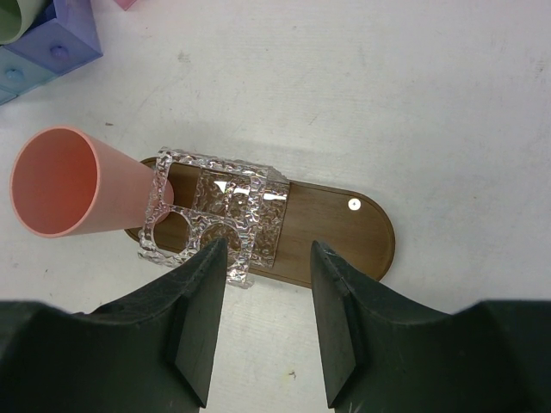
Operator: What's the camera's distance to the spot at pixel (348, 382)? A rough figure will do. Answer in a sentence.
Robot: I'd say 76 millimeters.
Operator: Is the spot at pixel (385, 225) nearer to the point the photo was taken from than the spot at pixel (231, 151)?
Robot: Yes
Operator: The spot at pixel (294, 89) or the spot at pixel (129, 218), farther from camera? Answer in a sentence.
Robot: The spot at pixel (294, 89), it's more distant.
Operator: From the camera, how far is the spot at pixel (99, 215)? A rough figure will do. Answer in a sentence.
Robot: It's roughly 258 millimeters from the lens.
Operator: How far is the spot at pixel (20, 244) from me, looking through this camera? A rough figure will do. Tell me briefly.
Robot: About 456 millimeters.
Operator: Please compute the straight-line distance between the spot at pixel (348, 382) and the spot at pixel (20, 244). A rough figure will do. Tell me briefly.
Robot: About 524 millimeters.
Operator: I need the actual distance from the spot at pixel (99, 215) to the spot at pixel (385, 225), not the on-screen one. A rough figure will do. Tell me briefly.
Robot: roughly 245 millimeters
